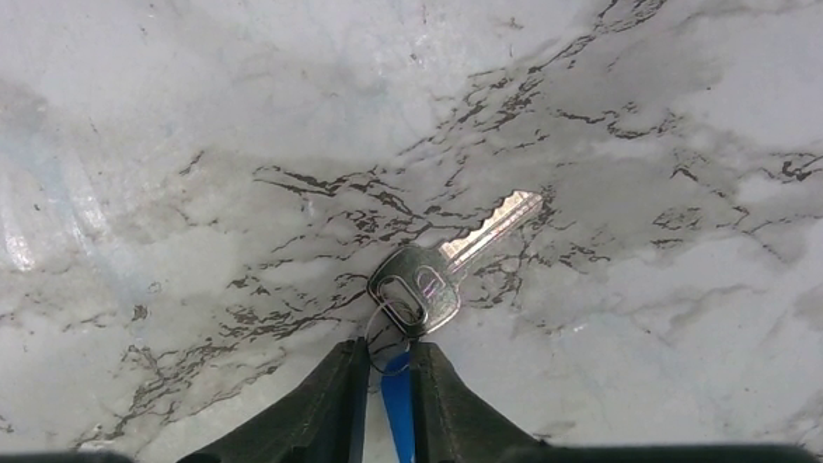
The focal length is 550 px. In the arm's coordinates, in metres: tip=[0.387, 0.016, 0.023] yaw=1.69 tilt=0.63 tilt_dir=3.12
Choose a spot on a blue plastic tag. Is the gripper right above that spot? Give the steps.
Blue plastic tag: at (396, 385)
Going straight down, the gripper lands at: (385, 348)
Error right in the picture ≈ 0.002 m
Error up in the picture ≈ -0.010 m
Picture right, in the arm's axes = (cos(yaw), sin(yaw)) = (cos(1.69), sin(1.69)) = (-0.119, 0.993)
Picture up, in the arm's axes = (-sin(yaw), cos(yaw)) = (-0.993, -0.119)
Move = error right * picture right + error up * picture up = 0.002 * (-0.119, 0.993) + (-0.010) * (-0.993, -0.119) = (0.010, 0.003) m
New position = tip + move = (0.387, 0.016) + (0.010, 0.003) = (0.397, 0.019) m
Length of the move = sqrt(0.010^2 + 0.003^2) = 0.010 m
Lined up (within 0.02 m)? 0.010 < 0.02, so yes
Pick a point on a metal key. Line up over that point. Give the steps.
Metal key: at (414, 284)
Going straight down, the gripper lands at: (385, 348)
Error right in the picture ≈ 0.008 m
Error up in the picture ≈ 0.018 m
Picture right, in the arm's axes = (cos(yaw), sin(yaw)) = (cos(1.69), sin(1.69)) = (-0.119, 0.993)
Picture up, in the arm's axes = (-sin(yaw), cos(yaw)) = (-0.993, -0.119)
Move = error right * picture right + error up * picture up = 0.008 * (-0.119, 0.993) + 0.018 * (-0.993, -0.119) = (-0.019, 0.006) m
New position = tip + move = (0.387, 0.016) + (-0.019, 0.006) = (0.368, 0.022) m
Length of the move = sqrt((-0.019)^2 + 0.006^2) = 0.01992 m
Already lined up (within 0.02 m)? 0.01992 < 0.02, so yes
